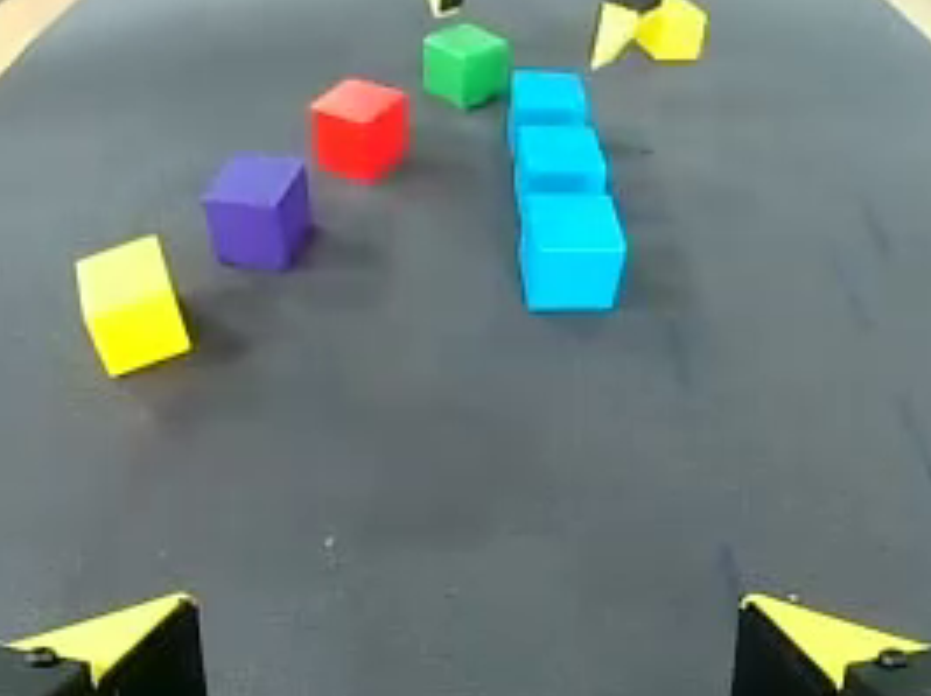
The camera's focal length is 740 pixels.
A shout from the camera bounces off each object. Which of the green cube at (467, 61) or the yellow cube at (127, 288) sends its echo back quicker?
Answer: the yellow cube
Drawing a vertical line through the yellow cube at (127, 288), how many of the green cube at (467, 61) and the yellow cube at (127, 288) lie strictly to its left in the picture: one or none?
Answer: none
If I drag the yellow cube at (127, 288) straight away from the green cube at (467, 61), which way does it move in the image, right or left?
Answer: left
